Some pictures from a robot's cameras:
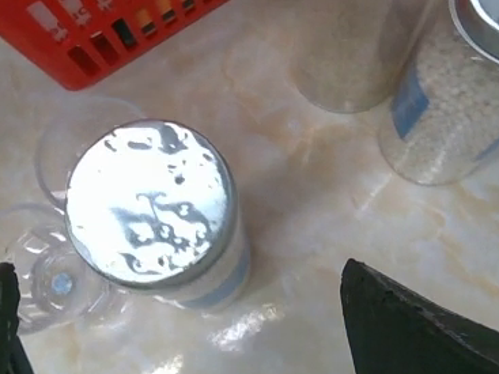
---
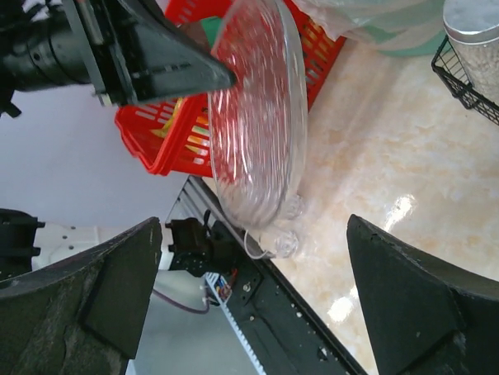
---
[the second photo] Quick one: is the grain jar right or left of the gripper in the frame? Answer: right
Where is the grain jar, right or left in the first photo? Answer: left
